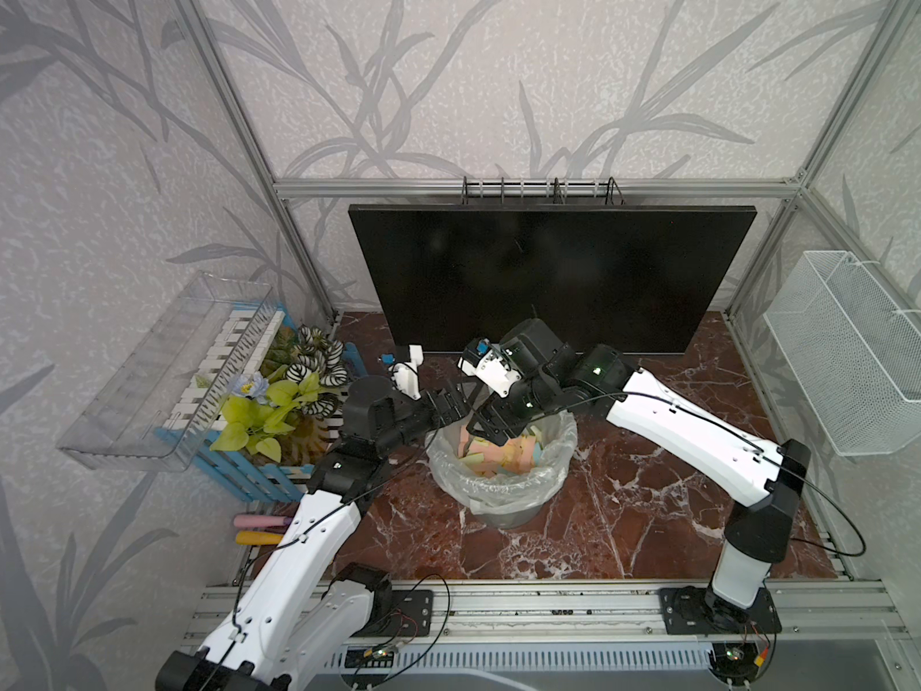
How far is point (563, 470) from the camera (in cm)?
70.0
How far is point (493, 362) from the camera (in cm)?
62.6
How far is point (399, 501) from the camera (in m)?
0.887
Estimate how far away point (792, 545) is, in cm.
83.0
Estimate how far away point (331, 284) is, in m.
1.189
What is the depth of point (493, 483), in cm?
62.8
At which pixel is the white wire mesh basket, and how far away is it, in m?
(870, 372), 0.653 m
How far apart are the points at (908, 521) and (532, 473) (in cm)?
67.2
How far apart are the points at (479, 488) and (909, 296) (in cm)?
79.6
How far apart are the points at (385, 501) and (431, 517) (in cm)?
10.4
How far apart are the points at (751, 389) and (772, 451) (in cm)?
69.4
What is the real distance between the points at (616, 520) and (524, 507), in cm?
27.0
